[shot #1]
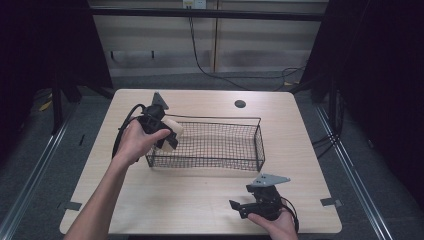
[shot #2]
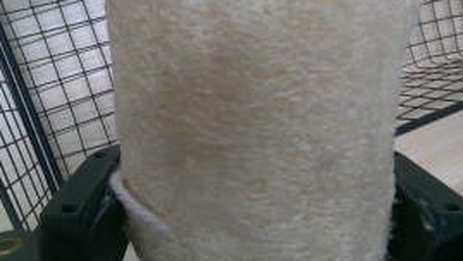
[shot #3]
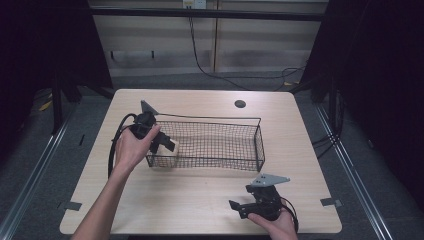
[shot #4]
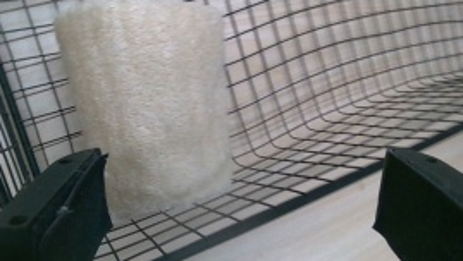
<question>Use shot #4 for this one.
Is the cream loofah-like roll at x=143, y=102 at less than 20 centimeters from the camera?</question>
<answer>Yes.</answer>
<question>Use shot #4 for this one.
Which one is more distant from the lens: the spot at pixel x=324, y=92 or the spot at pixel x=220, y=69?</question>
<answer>spot at pixel x=324, y=92</answer>
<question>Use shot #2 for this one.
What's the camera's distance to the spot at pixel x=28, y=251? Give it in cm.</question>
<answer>6.0</answer>
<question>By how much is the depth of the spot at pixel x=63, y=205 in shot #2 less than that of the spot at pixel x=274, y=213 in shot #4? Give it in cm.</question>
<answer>5.8</answer>
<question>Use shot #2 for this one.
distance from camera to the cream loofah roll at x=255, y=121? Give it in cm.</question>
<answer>5.6</answer>
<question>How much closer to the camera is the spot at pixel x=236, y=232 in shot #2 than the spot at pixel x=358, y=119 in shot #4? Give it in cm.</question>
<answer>19.1</answer>
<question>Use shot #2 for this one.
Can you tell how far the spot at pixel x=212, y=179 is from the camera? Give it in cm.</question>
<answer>6.0</answer>
